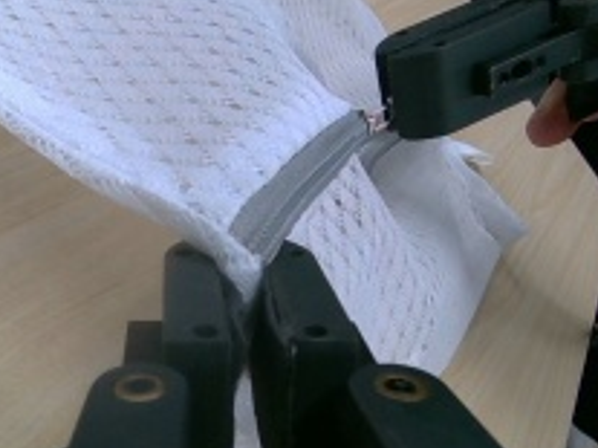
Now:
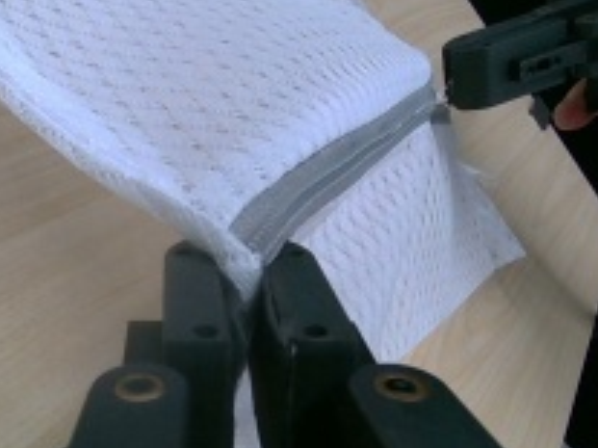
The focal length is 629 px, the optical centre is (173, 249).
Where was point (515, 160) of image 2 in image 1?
[513, 139]
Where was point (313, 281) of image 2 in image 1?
on the gripper
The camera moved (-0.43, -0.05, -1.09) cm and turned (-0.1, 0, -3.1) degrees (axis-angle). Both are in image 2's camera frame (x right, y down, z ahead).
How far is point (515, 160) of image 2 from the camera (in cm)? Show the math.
Same point in image 1: (513, 139)
Lens distortion: small
Corrected for the turn = (513, 139) rotated by (0.1, 0, 3.1) degrees = (519, 156)
Parallax in x = 519 - 515 = 4 px, too small to triangulate
Depth ≈ 44.1 cm
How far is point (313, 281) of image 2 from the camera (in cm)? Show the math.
Same point in image 1: it moves with the camera, so can't triangulate
Depth ≈ 9.5 cm
